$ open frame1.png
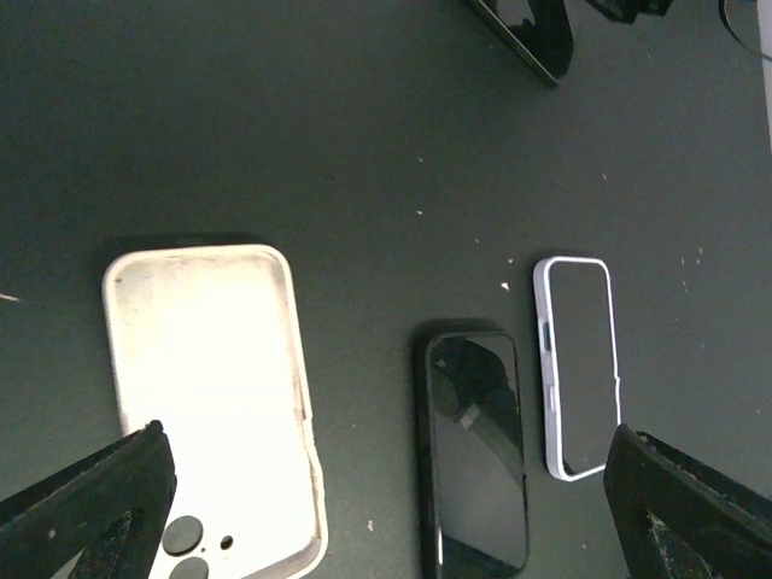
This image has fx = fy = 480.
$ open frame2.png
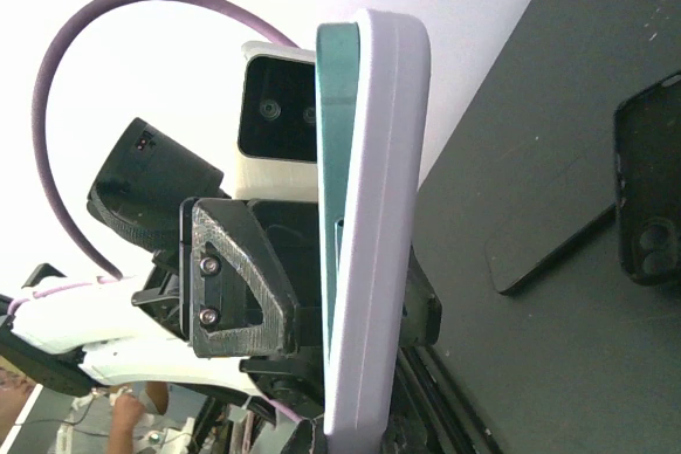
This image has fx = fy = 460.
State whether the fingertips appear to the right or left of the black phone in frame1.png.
left
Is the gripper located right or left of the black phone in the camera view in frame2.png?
left
